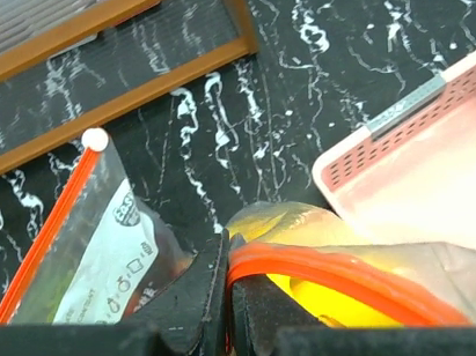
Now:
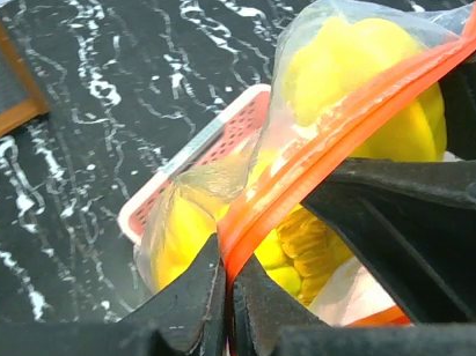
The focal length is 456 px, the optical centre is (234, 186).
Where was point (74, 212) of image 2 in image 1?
[266, 155]
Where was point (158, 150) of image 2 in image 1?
[360, 105]
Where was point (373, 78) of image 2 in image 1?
out of view
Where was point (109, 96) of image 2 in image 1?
[318, 42]
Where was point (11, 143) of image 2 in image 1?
[217, 79]
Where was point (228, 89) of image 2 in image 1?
[453, 46]
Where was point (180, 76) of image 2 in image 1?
[397, 27]
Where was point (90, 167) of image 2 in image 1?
[288, 112]
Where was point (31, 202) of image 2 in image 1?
[228, 139]
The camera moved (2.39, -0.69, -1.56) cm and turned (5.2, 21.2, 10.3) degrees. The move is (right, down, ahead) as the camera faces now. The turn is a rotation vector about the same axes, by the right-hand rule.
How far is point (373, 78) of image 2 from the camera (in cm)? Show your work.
Same point in image 1: out of view, so can't triangulate
Depth ~ 14.0 cm
